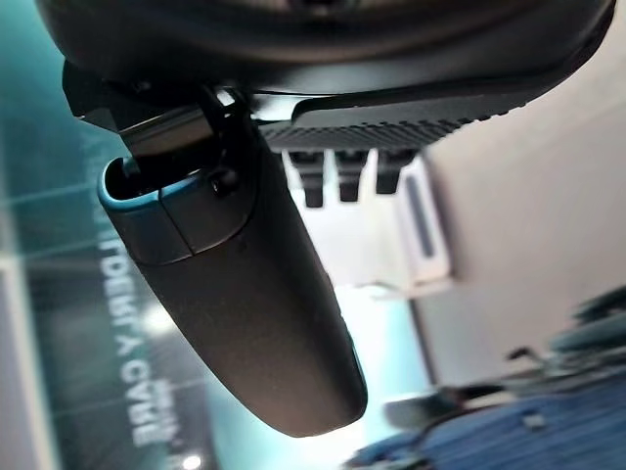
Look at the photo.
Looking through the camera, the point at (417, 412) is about 0.399 meters away.
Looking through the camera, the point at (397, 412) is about 0.439 meters away.
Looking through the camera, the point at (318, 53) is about 0.046 meters away.
